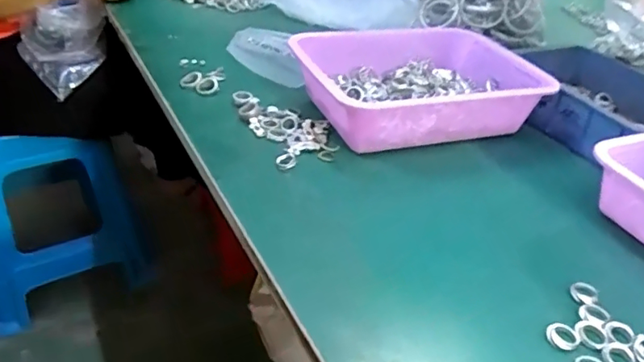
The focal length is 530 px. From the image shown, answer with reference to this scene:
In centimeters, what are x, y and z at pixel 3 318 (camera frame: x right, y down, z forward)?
(-71.3, 30.7, 119.0)

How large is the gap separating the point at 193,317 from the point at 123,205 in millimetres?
308

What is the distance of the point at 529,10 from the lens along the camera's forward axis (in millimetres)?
832

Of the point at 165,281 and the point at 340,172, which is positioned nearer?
the point at 340,172

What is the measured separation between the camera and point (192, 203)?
1.330m

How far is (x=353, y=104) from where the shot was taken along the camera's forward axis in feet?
1.794

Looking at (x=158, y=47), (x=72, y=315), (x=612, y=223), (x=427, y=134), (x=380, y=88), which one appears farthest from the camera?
(x=72, y=315)

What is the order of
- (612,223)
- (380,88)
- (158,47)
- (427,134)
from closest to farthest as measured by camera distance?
(612,223)
(427,134)
(380,88)
(158,47)

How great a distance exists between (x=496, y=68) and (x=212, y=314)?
85.9cm

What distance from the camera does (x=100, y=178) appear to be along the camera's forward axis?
114.8 cm

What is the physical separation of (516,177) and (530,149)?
100 millimetres

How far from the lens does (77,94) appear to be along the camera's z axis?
3.150 feet

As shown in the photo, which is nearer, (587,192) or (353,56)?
(587,192)

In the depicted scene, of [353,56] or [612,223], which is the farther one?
[353,56]

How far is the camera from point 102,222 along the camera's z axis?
4.001 feet

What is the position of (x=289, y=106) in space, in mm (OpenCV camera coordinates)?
(-44, -100, 707)

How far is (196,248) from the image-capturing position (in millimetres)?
1244

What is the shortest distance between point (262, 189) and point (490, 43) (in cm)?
42.5

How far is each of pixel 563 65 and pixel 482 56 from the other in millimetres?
159

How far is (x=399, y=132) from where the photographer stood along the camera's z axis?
610 millimetres

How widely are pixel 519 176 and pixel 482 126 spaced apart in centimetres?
8.9

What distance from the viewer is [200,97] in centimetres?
69.8

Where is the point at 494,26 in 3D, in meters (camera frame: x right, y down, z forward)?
(0.272, -0.245, 0.836)
